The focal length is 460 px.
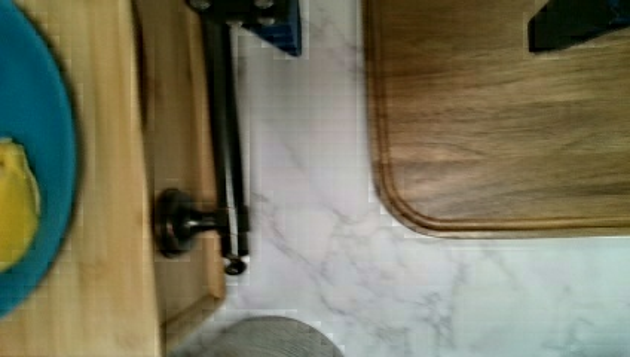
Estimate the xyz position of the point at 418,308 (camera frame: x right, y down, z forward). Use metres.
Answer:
(0.082, 0.116, 0.393)

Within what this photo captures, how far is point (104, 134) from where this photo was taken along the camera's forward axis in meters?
0.29

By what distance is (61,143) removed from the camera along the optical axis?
284 millimetres

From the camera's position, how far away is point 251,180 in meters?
0.41

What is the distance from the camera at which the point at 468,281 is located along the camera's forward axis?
1.268ft

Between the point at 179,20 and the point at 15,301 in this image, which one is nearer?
the point at 15,301

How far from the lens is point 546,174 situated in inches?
14.22

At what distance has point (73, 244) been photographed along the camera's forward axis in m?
0.30

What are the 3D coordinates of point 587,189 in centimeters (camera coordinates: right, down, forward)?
(20.6, 1.3, 35.6)

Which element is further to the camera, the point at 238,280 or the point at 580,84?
the point at 238,280

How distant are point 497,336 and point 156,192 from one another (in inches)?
11.66

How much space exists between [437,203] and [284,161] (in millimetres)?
137

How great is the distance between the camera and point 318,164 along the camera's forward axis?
40.5 centimetres

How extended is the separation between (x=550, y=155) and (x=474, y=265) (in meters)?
0.11

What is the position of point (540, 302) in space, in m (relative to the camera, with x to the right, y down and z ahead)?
(0.179, 0.106, 0.379)

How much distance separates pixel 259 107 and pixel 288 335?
0.20 metres

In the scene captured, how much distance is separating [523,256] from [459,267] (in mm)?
52

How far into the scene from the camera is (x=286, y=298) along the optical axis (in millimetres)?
411

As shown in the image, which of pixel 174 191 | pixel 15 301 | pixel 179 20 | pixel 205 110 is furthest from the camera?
pixel 205 110

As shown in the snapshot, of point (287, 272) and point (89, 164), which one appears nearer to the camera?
point (89, 164)

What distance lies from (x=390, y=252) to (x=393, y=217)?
3.0 centimetres

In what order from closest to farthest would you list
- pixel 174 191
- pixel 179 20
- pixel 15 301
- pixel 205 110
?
pixel 15 301 < pixel 174 191 < pixel 179 20 < pixel 205 110

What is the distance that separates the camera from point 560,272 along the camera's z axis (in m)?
0.38
